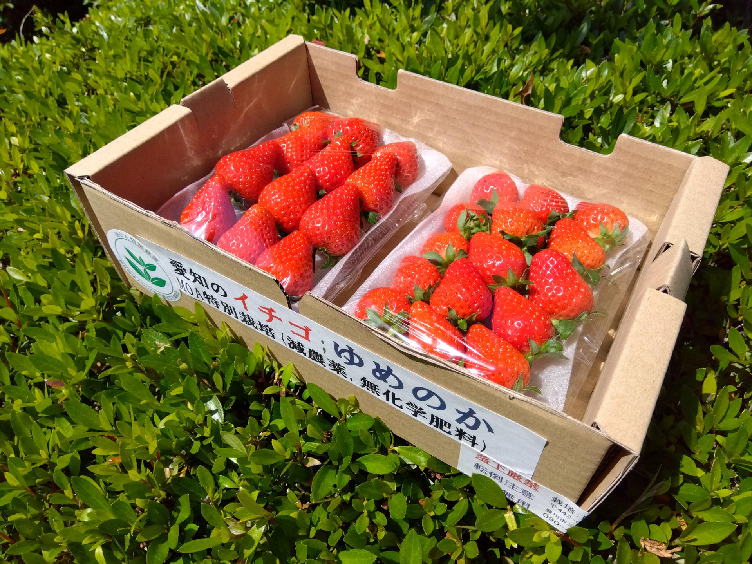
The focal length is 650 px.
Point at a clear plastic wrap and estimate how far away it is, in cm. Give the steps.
Pixel: (506, 284)
Edge pixels: (348, 300), (632, 275)
Size in the image = sqrt((632 - 348)^2 + (300 - 275)^2) = 285 px
Real size ≈ 14.6 cm
Distance from the camera = focal length * real size / size in the image = 650 * 14.6 / 285 = 33.3 cm
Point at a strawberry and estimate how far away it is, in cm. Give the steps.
Pixel: (334, 222)
Edge pixels: (326, 264), (348, 186)
Size in the image = sqrt((348 - 326)^2 + (264 - 186)^2) = 81 px
Real size ≈ 4.7 cm
Distance from the camera = focal length * real size / size in the image = 650 * 4.7 / 81 = 37.7 cm
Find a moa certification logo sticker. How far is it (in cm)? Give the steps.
Pixel: (142, 264)
Edge pixels: (109, 231), (177, 299)
Size in the image = sqrt((177 - 109)^2 + (299 - 231)^2) = 96 px
Real size ≈ 5.3 cm
Distance from the camera = focal length * real size / size in the image = 650 * 5.3 / 96 = 35.9 cm
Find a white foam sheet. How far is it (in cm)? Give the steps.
Pixel: (582, 338)
Edge pixels: (413, 232), (607, 326)
Size in the image = sqrt((607 - 413)^2 + (326 - 232)^2) = 216 px
Real size ≈ 11.9 cm
Distance from the camera = focal length * real size / size in the image = 650 * 11.9 / 216 = 35.8 cm
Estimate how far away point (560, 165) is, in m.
0.392
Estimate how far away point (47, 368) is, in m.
0.326
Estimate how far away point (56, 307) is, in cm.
34.7
